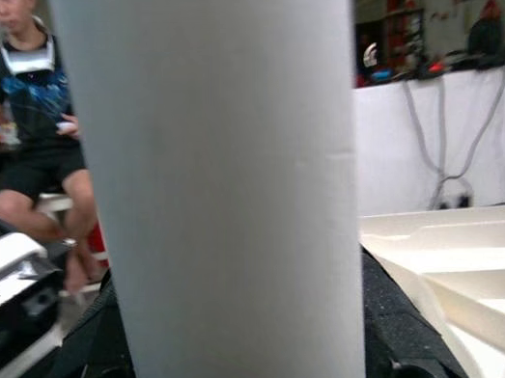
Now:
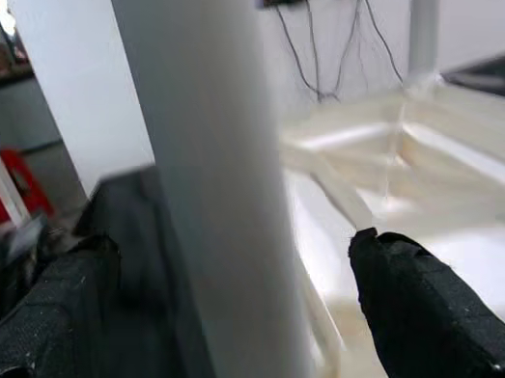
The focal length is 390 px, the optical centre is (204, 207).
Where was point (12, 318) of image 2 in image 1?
on the gripper
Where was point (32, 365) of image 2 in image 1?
on the gripper
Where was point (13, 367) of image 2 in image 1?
on the gripper
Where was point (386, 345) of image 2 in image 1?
on the gripper
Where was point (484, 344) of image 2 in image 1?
on the gripper
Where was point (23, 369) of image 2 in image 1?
on the gripper
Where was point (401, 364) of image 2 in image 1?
on the gripper
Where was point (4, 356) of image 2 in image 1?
on the gripper
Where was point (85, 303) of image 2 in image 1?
on the gripper
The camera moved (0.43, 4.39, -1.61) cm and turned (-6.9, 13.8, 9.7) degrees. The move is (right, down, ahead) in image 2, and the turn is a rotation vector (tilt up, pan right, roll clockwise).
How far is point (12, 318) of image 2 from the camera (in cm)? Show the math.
Match in image 1: it moves with the camera, so can't triangulate
Estimated depth ≈ 7.0 cm
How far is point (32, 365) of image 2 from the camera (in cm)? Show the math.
Match in image 1: it moves with the camera, so can't triangulate
Estimated depth ≈ 5.9 cm
